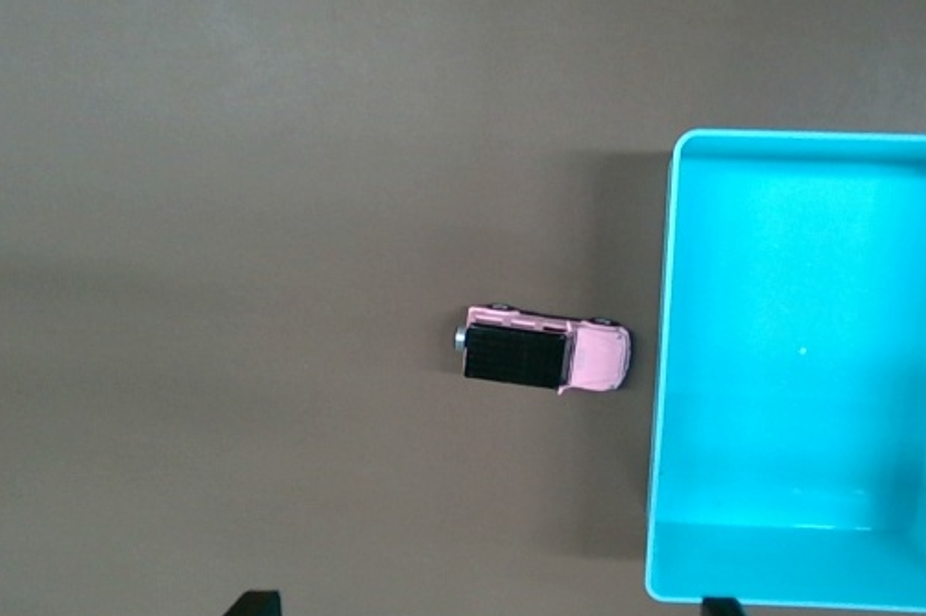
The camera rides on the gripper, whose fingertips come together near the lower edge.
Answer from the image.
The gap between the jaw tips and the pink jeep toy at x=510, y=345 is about 35.7 centimetres.
